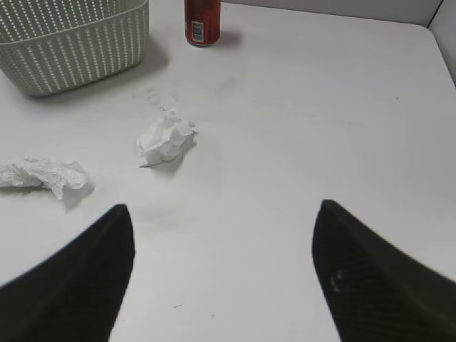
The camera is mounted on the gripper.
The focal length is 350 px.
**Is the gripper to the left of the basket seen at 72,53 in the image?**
No.

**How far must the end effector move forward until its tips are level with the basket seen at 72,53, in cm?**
34.0 cm.

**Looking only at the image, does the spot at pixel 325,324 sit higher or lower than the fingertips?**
Lower.

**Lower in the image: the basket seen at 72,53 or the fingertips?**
The fingertips.

